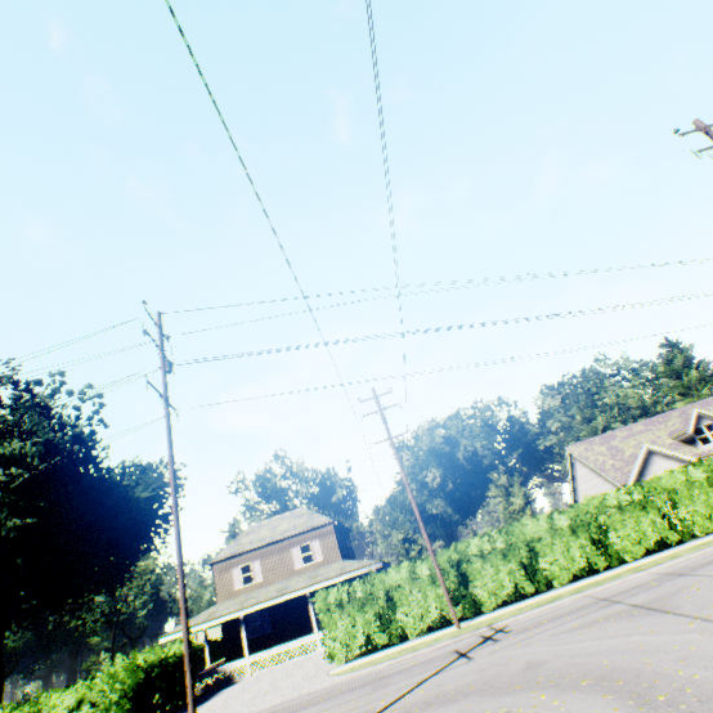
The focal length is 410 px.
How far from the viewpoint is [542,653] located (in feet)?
36.3

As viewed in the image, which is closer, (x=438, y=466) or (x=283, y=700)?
(x=283, y=700)

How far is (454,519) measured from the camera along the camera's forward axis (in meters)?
63.4

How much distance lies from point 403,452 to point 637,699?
70.2 metres

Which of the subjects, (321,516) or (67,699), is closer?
(67,699)

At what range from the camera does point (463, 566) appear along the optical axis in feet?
67.5

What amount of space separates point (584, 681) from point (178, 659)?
2643cm

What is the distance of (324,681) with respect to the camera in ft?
55.9

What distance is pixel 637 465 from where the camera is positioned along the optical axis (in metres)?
30.5

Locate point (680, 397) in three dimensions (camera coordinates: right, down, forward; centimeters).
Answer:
(6200, 803, 7992)

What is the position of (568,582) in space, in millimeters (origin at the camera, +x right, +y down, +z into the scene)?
(10660, 11464, 21034)

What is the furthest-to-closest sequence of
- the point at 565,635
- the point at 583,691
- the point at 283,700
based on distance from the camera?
the point at 283,700 > the point at 565,635 > the point at 583,691

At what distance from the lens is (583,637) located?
11169 millimetres

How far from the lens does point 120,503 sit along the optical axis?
49007 millimetres

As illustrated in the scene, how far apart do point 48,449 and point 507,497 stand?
50.9m

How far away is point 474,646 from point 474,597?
6057 mm

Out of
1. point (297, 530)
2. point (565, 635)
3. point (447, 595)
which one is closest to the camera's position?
point (565, 635)

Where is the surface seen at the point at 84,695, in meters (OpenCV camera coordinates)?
(-13.04, 16.29, 19.68)

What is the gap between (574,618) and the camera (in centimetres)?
1354

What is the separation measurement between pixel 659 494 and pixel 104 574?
56752mm

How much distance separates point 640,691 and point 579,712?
1.09m

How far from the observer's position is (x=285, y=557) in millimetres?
33202

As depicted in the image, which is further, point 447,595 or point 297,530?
point 297,530
